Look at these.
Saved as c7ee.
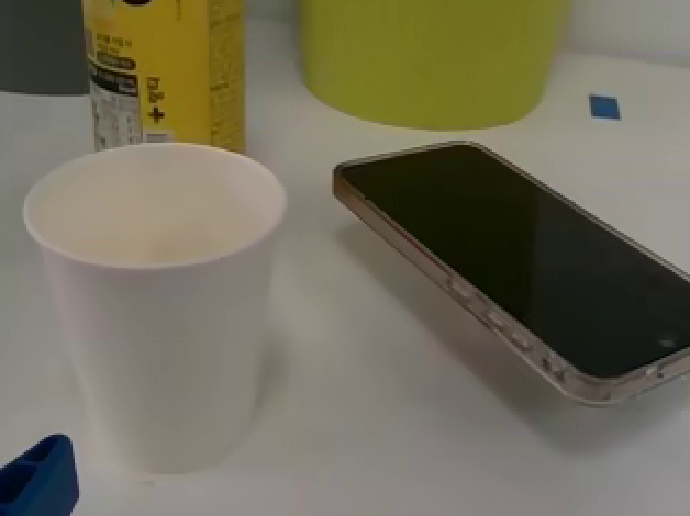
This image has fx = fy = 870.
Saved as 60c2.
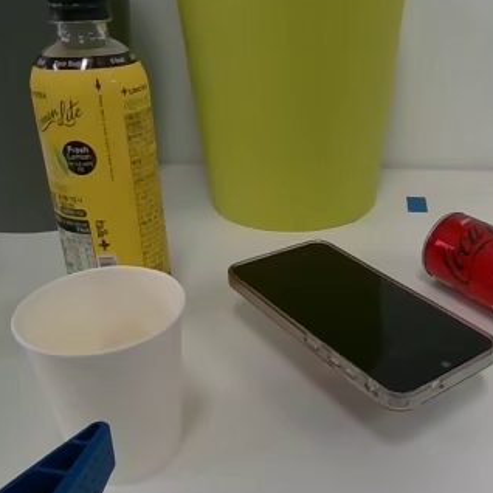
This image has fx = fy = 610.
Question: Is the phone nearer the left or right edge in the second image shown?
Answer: Right

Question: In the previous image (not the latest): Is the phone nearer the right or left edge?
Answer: Right

